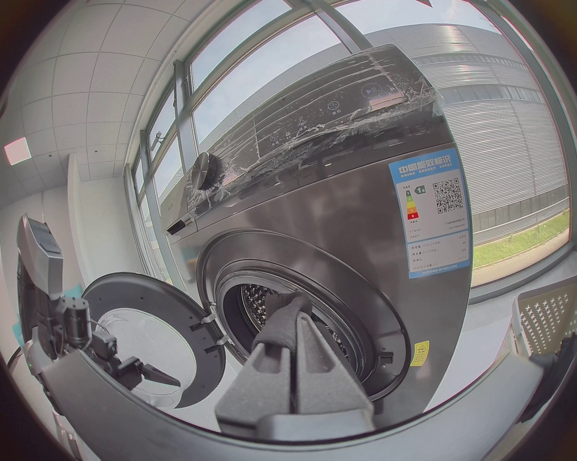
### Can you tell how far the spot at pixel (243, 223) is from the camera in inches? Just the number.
8.2

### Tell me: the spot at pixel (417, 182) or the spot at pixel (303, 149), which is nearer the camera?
spot at pixel (417, 182)

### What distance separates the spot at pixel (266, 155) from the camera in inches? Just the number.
6.2

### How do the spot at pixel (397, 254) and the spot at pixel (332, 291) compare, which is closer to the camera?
spot at pixel (397, 254)

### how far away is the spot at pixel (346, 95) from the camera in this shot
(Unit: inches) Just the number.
4.3

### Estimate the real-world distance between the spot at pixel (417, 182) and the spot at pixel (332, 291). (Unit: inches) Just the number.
5.8

